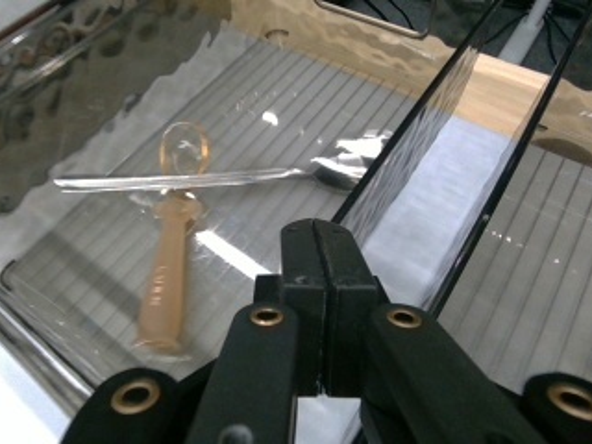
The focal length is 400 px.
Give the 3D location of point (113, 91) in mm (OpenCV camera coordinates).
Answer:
(-99, -71, 212)

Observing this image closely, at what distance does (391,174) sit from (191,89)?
0.156 m

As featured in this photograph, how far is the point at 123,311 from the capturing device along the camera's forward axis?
7.62 inches

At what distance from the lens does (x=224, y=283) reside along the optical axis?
0.656 feet

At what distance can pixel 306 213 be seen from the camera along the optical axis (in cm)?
22.1

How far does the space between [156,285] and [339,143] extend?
0.440ft

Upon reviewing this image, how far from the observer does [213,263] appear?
0.677ft

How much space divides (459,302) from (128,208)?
0.182 m

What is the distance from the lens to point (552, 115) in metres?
0.243

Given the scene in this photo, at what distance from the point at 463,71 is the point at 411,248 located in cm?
9.3

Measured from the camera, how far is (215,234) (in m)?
0.215

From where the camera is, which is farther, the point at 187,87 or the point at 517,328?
the point at 187,87

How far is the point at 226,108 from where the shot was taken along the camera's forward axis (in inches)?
10.41

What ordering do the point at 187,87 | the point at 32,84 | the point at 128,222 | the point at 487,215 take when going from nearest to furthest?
the point at 487,215 → the point at 32,84 → the point at 128,222 → the point at 187,87

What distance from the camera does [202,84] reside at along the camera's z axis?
27.1 cm

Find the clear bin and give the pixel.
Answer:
(398,174)

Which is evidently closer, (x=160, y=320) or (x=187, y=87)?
(x=160, y=320)

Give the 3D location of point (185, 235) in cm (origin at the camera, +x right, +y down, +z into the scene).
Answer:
(-6.0, 0.7, 21.5)

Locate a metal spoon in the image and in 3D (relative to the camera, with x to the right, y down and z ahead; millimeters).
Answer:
[195, 180], at (-60, -25, 234)
